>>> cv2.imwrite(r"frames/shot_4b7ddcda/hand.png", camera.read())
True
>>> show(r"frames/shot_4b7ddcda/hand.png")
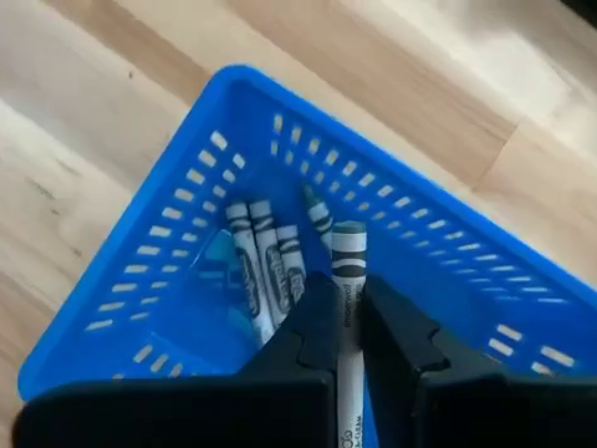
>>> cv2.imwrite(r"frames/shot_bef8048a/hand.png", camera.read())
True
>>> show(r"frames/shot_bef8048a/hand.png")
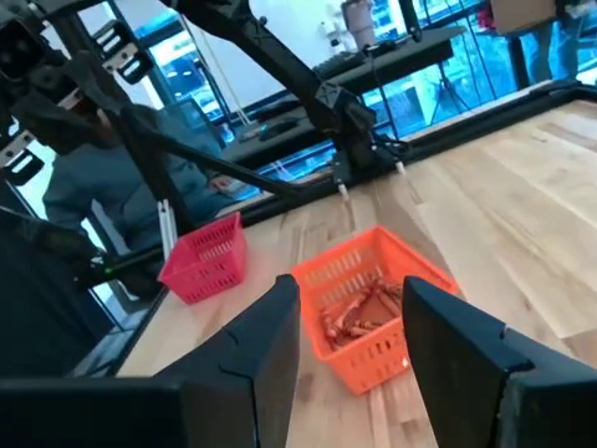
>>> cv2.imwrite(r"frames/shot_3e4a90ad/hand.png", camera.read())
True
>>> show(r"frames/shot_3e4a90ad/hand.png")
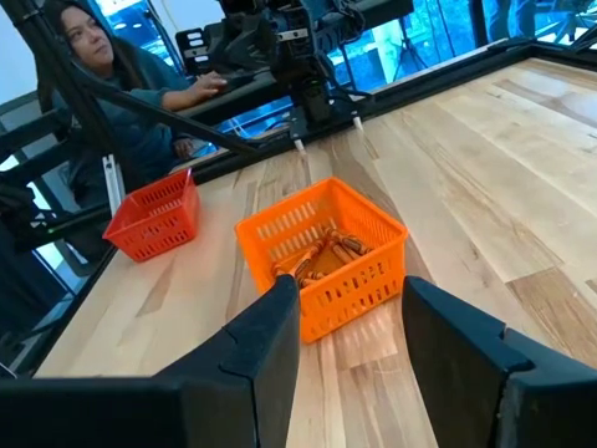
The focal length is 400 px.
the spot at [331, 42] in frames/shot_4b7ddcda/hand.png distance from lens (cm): 17.6
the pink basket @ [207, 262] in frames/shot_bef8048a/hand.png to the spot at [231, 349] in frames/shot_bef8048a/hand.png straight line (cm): 48.9
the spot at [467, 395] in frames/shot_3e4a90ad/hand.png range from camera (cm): 6.8
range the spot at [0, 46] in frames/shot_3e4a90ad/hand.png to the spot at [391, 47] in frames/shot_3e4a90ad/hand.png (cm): 260.6
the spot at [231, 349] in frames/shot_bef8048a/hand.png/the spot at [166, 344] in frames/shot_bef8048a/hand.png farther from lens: spot at [166, 344] in frames/shot_bef8048a/hand.png
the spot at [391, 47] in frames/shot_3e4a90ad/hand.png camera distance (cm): 313.6
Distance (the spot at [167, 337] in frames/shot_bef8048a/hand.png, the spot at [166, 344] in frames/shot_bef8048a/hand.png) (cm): 1.7
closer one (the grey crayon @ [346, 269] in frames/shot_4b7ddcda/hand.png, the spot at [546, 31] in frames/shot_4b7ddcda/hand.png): grey crayon @ [346, 269] in frames/shot_4b7ddcda/hand.png
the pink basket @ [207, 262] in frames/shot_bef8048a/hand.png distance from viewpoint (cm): 54.1
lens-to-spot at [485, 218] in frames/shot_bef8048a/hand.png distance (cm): 44.7
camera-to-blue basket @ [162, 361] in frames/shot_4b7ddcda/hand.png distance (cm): 16.3
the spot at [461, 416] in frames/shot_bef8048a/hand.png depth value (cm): 7.1
